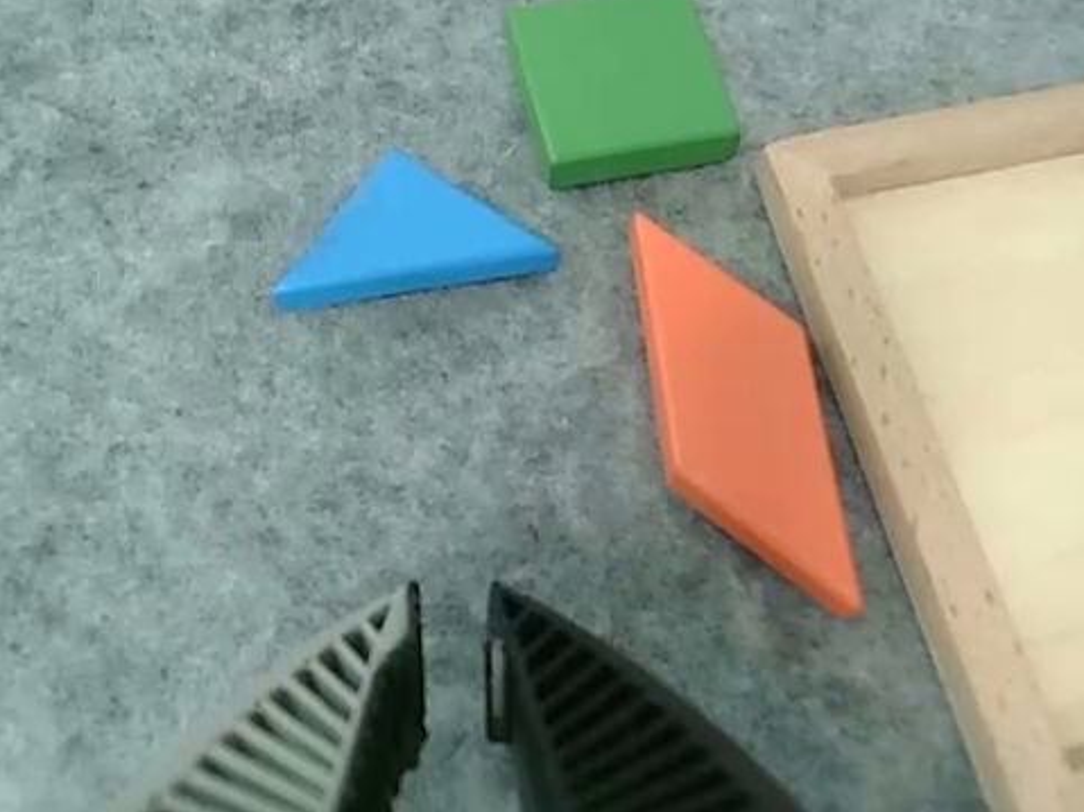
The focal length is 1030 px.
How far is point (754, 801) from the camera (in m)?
0.090
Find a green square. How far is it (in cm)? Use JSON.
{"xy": [623, 84], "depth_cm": 17.5}
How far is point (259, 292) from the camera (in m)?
0.167
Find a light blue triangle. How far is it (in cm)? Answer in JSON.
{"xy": [415, 238], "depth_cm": 16.6}
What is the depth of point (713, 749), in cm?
9.6
